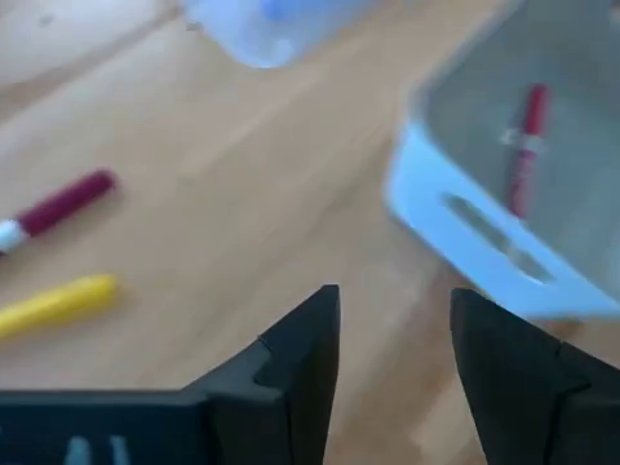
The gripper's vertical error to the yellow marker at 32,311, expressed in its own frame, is 40 millimeters down.
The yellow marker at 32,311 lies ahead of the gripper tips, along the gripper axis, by 67 millimeters.
